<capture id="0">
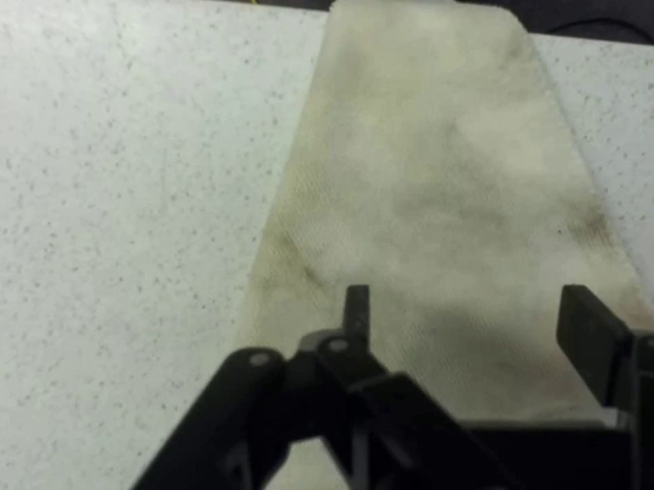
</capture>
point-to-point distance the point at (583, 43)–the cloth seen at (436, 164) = 8.5 centimeters.
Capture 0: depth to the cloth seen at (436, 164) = 22.7 centimeters.
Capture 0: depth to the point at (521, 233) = 23.0 centimeters.
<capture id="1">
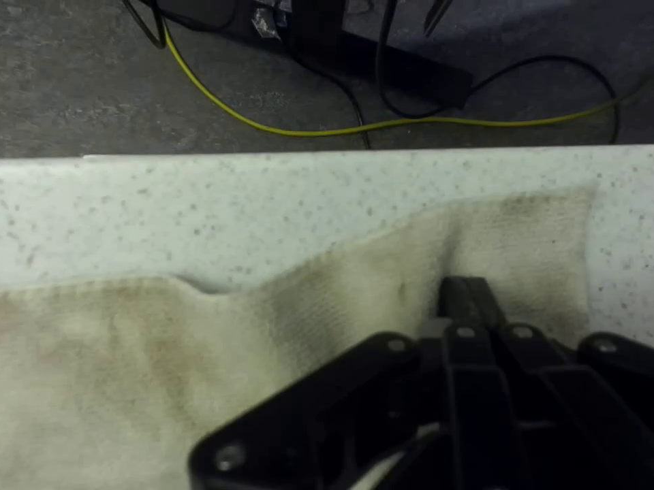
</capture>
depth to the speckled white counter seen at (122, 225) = 17.2 centimeters.
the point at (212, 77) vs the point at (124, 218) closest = The point at (124, 218).
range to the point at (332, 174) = 17.1 centimeters.
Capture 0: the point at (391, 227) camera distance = 23.3 centimeters.
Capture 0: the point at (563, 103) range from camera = 22.2 centimeters.
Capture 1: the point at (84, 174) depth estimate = 17.1 centimeters.
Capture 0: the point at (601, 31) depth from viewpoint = 101.2 centimeters.
